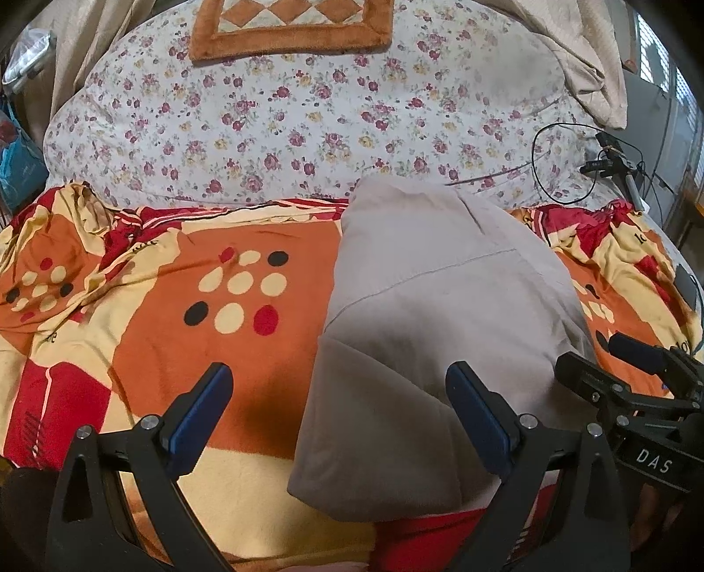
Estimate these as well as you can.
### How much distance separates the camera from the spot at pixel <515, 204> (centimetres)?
Around 46.5 cm.

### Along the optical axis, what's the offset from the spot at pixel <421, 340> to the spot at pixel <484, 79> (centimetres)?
The spot at pixel <484, 79> sits 23.9 cm further back.

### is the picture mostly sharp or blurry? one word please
sharp

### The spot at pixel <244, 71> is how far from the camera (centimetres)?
36.5 cm.

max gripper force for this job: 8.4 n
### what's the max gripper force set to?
the max gripper force is set to 8.4 n.

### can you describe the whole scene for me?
a greyish piece of fabric, maybe a folded garment, lies on a bright orange, red and yellow patterned cover. behind it is a white floral cloth with an orange and cream diamond-patterned item at the top. black gripper parts with blue pads show in the foreground, and there's a black cable off to the right.

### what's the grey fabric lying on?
a colorful patterned blanket or bed cover

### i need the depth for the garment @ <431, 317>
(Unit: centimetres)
Looks like 15.5 cm.

